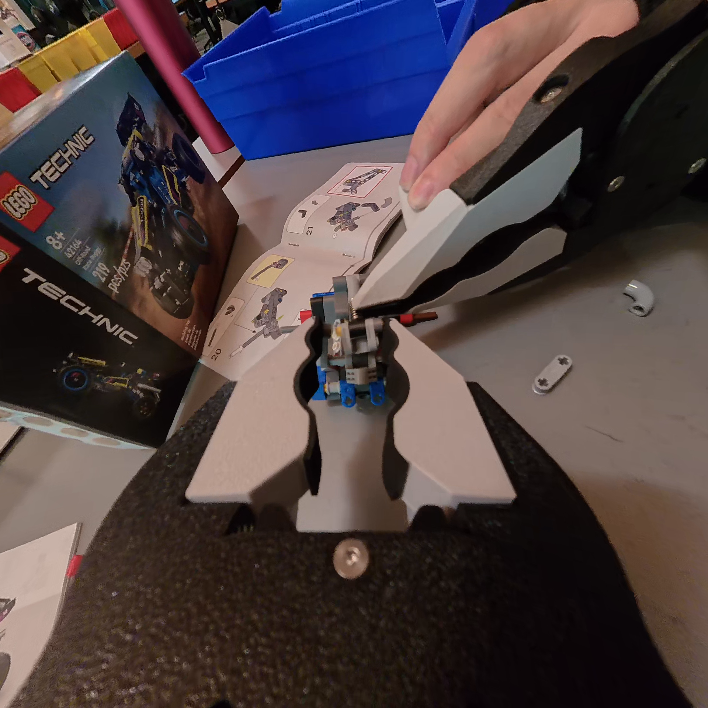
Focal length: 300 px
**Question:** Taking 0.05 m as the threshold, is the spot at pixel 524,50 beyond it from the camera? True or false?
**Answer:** True

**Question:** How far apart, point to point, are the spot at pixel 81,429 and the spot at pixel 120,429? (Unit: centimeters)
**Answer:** Roughly 1.8 cm

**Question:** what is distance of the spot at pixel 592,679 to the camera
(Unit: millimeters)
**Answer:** Roughly 38 mm

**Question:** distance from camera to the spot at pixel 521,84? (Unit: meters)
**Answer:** Roughly 0.107 m

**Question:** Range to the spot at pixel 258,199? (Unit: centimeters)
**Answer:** Roughly 35.0 cm

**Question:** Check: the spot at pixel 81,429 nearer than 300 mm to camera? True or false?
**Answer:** True

